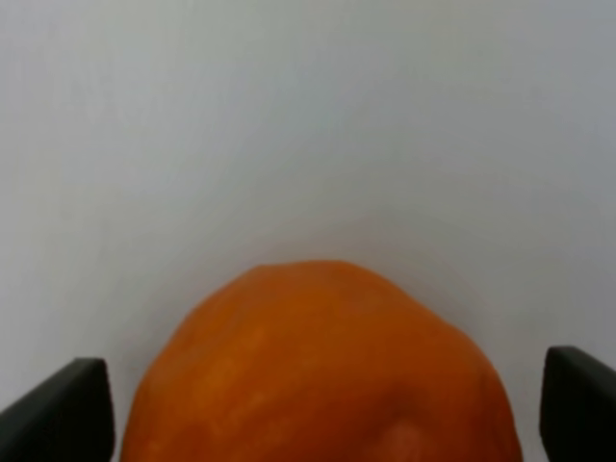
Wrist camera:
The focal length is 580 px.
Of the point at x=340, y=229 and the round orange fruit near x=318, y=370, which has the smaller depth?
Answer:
The round orange fruit near x=318, y=370 is closer.
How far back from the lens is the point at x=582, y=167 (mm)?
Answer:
The camera is 139 mm from the point at x=582, y=167.
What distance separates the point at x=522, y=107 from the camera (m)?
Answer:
Around 0.135 m.
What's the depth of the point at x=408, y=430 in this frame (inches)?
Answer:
3.5 in from the camera.
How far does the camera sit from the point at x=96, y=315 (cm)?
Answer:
Somewhere near 13.6 cm.
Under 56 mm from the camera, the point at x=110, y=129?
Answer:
no
